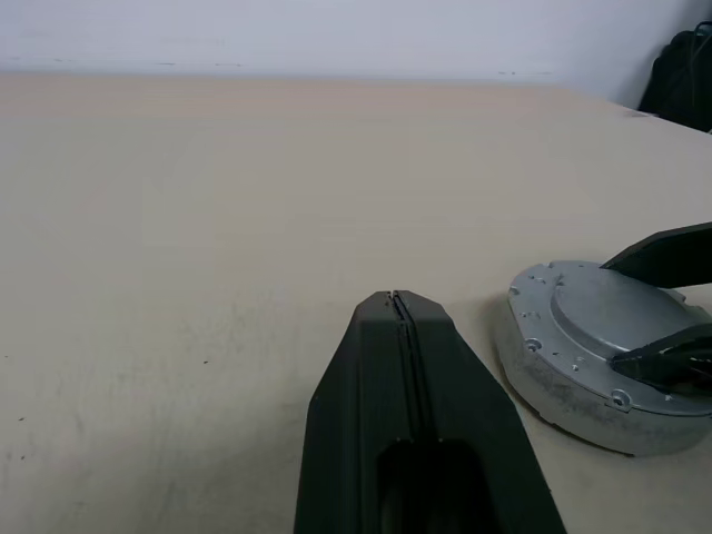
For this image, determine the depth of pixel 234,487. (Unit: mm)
Somewhere near 136 millimeters.
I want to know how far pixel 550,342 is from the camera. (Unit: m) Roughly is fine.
About 0.17 meters.
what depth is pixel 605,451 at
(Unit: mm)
Roughly 164 millimeters.
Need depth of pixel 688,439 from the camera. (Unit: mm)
About 160 millimeters from the camera.
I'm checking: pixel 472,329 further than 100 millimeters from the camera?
Yes
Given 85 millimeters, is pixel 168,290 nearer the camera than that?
No
